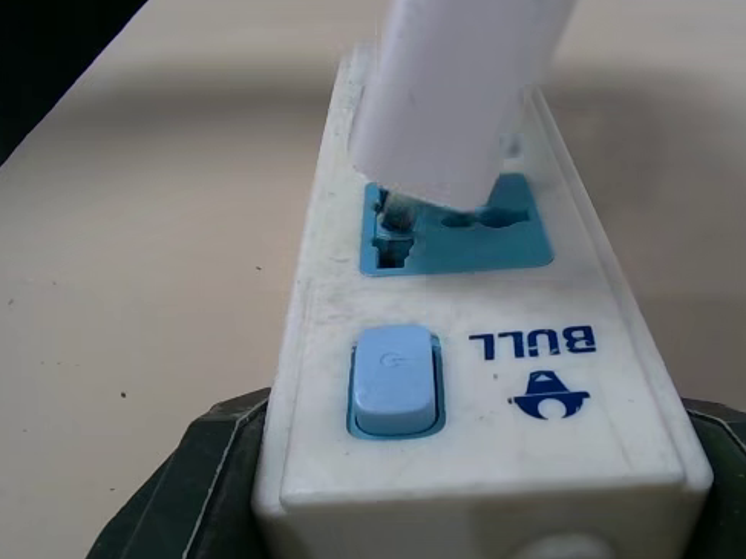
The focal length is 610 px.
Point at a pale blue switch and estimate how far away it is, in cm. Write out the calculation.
Pixel: (394, 382)
Endpoints: (351, 381), (435, 381)
Size in the image = 435 - 351 = 84 px
Physical size: about 1.1 cm
Depth = focal length * physical size / size in the image = 610 * 1.1 / 84 = 8.0 cm
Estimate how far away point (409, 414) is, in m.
0.07
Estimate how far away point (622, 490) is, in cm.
6.9
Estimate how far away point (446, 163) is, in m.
0.08
